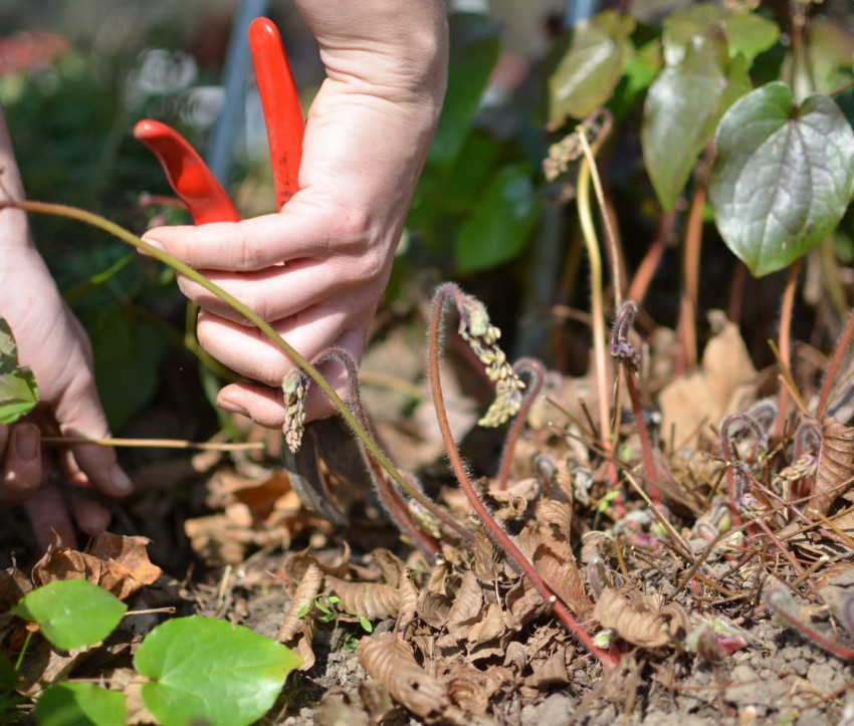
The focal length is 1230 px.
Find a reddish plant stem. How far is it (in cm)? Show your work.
Location: (482, 508)
Endpoints: (434, 300), (603, 665)
Span in pixels = sqrt((603 - 434)^2 + (665 - 300)^2) = 402 px
Physical span ≈ 14.2 cm
Distance from the camera = focal length * physical span / span in pixels = 1230 * 14.2 / 402 = 43.4 cm
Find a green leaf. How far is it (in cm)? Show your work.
Location: (687, 111)
Endpoints: (655, 190), (719, 39)
Span in pixels = sqrt((719 - 655)^2 + (190 - 39)^2) = 164 px
Physical span ≈ 7.1 cm
Distance from the camera = focal length * physical span / span in pixels = 1230 * 7.1 / 164 = 53.2 cm
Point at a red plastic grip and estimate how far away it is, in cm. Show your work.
Location: (277, 106)
Endpoints: (263, 18), (289, 199)
Span in pixels = sqrt((289 - 263)^2 + (199 - 18)^2) = 183 px
Physical span ≈ 6.7 cm
Distance from the camera = focal length * physical span / span in pixels = 1230 * 6.7 / 183 = 45.0 cm
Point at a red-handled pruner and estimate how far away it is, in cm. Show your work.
Location: (276, 125)
Endpoints: (184, 203), (290, 72)
Span in pixels = sqrt((290 - 184)^2 + (203 - 72)^2) = 169 px
Physical span ≈ 6.1 cm
Distance from the camera = focal length * physical span / span in pixels = 1230 * 6.1 / 169 = 44.4 cm
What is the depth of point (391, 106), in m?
0.452
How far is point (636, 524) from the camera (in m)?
0.482
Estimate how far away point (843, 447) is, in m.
0.449
